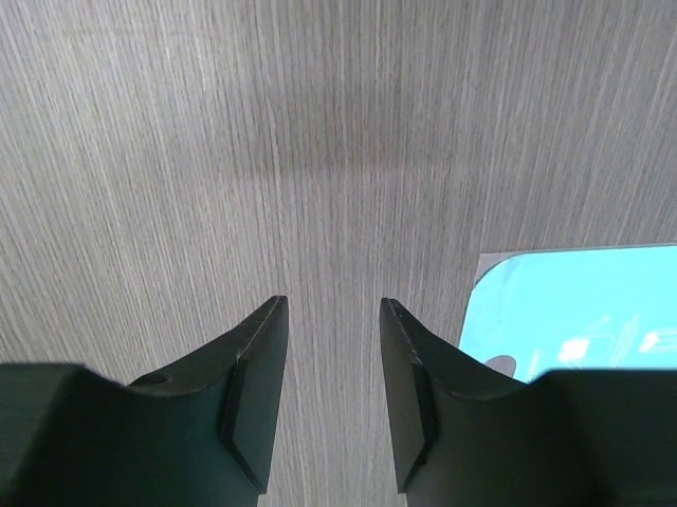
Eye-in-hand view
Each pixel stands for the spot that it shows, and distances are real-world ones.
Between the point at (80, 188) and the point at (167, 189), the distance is 4.1 centimeters.
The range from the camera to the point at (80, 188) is 20.1 centimeters.
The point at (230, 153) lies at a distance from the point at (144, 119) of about 4.1 centimeters.
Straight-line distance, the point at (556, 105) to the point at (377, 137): 9.9 centimeters.
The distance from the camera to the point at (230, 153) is 20.5 centimeters.
